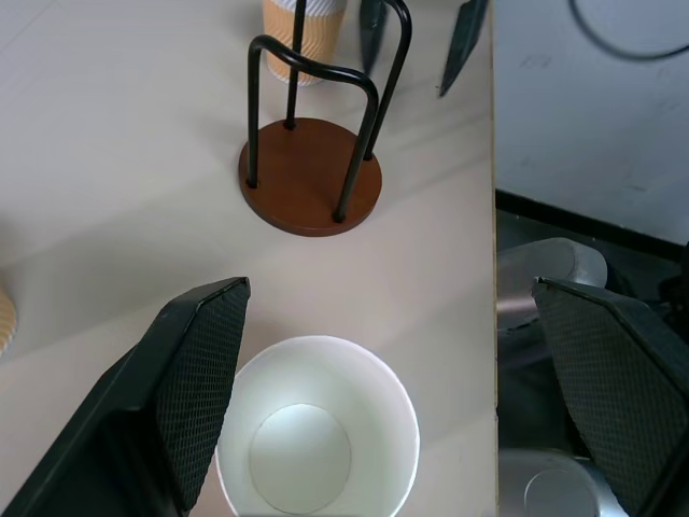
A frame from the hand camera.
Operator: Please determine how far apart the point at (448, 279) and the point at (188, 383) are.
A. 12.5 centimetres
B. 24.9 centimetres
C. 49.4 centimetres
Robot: B. 24.9 centimetres
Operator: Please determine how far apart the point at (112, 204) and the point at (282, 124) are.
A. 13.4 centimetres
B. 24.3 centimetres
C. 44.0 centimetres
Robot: A. 13.4 centimetres
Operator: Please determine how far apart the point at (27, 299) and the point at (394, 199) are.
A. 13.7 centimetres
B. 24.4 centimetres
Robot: B. 24.4 centimetres
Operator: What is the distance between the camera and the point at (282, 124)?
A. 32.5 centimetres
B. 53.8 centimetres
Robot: A. 32.5 centimetres
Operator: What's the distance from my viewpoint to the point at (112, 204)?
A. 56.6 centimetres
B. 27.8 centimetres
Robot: B. 27.8 centimetres
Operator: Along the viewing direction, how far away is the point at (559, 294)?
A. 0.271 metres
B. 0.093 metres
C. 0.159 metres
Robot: B. 0.093 metres
